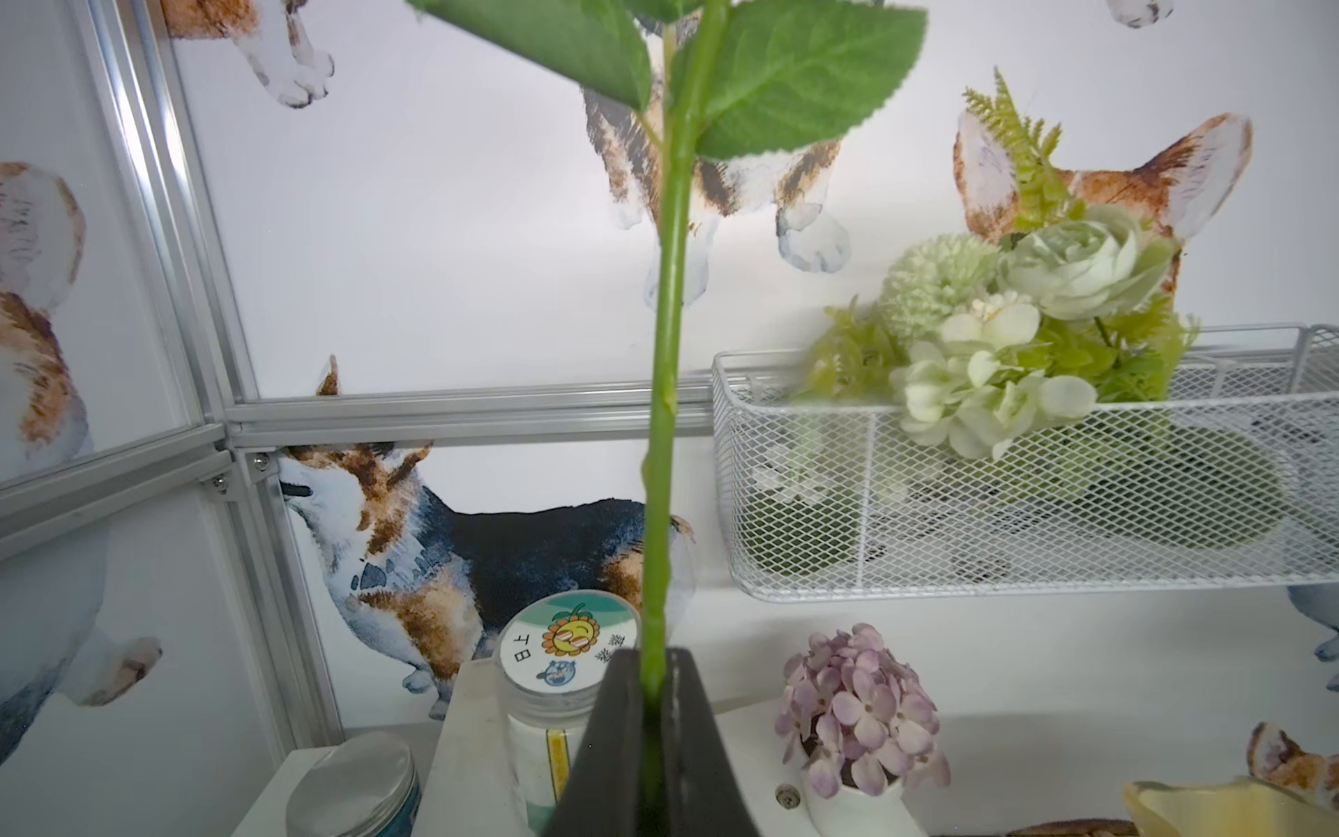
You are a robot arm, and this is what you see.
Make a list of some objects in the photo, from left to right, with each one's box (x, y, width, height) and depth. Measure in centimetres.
white jar: [494, 590, 146, 244]; 24.5 cm
purple flower in pot: [776, 624, 175, 175]; 26.8 cm

